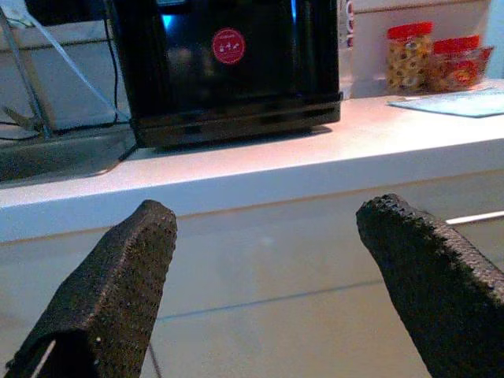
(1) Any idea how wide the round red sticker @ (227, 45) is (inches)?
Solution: 1.8
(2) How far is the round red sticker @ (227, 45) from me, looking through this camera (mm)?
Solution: 432
